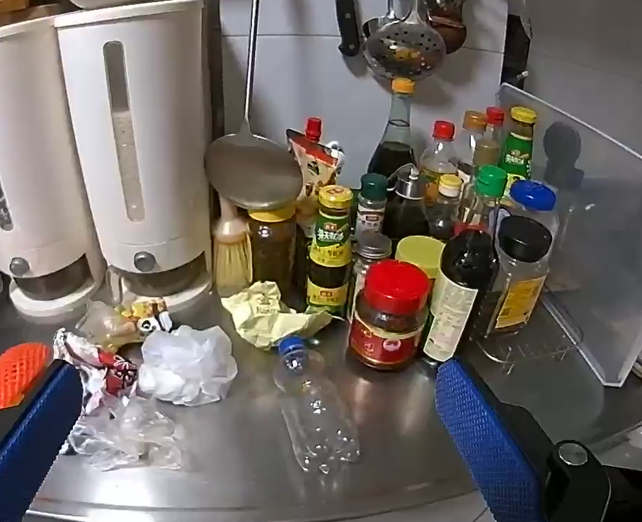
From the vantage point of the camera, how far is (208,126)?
0.509m

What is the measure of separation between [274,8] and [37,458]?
22.92 inches

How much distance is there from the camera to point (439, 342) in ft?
1.579

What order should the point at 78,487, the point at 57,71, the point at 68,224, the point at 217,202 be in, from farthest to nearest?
the point at 217,202 → the point at 68,224 → the point at 57,71 → the point at 78,487

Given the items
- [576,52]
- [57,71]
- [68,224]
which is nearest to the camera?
[57,71]

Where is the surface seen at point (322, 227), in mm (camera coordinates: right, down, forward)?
(2, -37, 482)

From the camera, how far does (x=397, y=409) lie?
45.5 cm

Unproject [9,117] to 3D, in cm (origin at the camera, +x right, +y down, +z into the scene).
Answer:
(-32.8, -15.3, 35.9)

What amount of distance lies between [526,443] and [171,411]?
0.420m

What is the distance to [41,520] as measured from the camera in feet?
0.980

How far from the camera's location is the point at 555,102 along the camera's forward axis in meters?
0.733

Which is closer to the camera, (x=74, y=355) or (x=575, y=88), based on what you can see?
(x=74, y=355)

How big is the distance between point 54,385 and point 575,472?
0.116 m

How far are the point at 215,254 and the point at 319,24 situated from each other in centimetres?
35.2

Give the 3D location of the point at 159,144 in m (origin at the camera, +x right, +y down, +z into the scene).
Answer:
(-0.168, -0.123, 0.424)

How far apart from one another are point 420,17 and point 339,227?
29.9cm

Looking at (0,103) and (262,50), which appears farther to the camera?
(262,50)

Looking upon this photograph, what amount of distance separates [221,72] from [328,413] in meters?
0.460

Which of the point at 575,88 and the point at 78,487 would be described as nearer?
the point at 78,487

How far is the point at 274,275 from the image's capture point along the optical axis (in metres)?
0.569

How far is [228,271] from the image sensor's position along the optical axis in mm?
596

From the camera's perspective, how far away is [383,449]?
41.2 centimetres

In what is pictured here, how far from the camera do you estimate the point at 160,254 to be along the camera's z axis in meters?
0.496
